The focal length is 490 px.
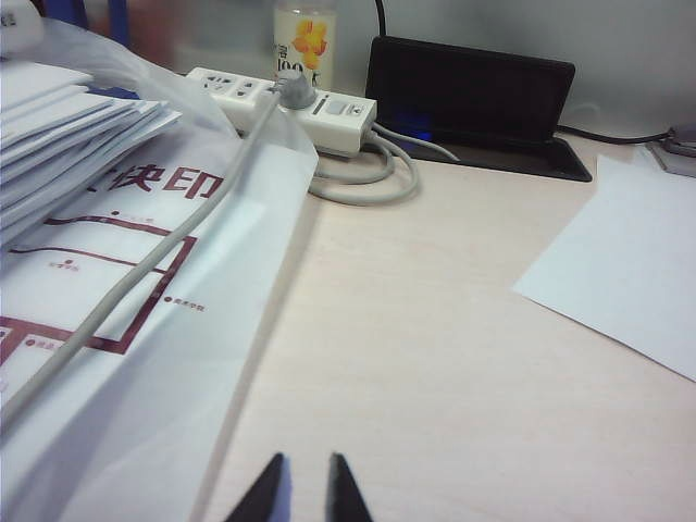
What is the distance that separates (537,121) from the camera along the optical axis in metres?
0.579

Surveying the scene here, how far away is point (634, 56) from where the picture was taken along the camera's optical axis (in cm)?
57.5

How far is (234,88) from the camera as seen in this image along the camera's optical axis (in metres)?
0.489

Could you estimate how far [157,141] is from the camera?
0.387 metres

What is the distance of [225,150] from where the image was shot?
0.390 m

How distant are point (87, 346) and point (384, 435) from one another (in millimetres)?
148

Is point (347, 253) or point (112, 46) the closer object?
point (347, 253)

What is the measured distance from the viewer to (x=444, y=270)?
1.180 ft

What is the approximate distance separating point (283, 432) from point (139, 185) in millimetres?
201

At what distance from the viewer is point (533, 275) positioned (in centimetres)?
36.7

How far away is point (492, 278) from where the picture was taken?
0.359m

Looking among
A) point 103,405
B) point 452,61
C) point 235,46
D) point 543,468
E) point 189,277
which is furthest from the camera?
point 235,46

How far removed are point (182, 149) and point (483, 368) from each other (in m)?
0.271

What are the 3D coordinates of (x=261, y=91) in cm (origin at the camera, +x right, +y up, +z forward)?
(-9.4, 16.8, 48.7)

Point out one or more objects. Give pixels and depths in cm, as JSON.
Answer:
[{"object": "power strip", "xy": [284, 108], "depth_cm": 46.3}]

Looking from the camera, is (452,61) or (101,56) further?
(452,61)

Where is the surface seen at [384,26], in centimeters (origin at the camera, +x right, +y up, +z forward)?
(3.0, 26.5, 55.6)

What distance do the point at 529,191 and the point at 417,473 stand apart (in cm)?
32.8
